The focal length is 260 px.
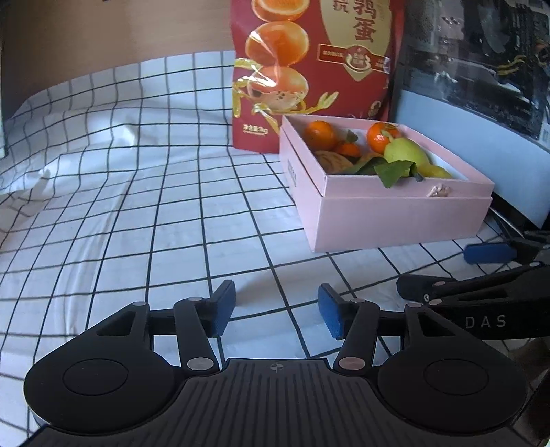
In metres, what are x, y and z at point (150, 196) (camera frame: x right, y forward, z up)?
(-0.145, 0.271, 0.034)

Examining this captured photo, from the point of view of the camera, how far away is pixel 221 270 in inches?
7.37

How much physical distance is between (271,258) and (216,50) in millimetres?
362

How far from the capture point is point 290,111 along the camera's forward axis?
1.097 ft

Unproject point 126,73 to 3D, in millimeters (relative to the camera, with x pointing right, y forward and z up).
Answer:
(-250, 321, 257)

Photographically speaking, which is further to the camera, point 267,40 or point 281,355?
point 267,40

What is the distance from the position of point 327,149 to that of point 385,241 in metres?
0.157

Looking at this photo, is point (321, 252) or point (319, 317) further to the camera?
point (321, 252)

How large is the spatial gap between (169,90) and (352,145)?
30.8cm

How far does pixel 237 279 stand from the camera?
0.594 ft

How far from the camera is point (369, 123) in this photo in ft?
1.103

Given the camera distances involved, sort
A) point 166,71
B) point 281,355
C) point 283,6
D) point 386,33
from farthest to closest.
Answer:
point 166,71 > point 386,33 > point 283,6 > point 281,355

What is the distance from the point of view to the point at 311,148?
31.8 centimetres

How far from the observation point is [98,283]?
0.542 feet

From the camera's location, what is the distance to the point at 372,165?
0.610 ft

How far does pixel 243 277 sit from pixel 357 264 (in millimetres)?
89

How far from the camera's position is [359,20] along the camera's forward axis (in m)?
0.262

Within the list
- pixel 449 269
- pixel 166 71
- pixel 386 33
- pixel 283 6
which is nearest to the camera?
pixel 449 269

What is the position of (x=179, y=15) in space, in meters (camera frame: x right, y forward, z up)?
(-0.156, 0.292, 0.343)

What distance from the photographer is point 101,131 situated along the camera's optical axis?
0.307 metres

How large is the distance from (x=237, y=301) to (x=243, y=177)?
0.606ft

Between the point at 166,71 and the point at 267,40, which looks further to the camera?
the point at 166,71

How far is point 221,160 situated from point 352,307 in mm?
310
